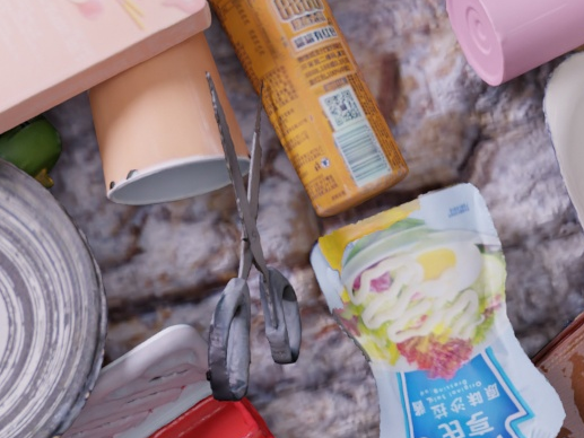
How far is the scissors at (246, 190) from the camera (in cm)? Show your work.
Opposite edges: (211, 73), (213, 396)
True size across the line of sight ≈ 16.6 cm
Size in pixels = √((213 − 211)² + (396 − 73)²) = 323 px
Focal length ≈ 1040 px
Depth = focal length × true size / size in pixels = 1040 × 16.6 / 323 = 53.4 cm
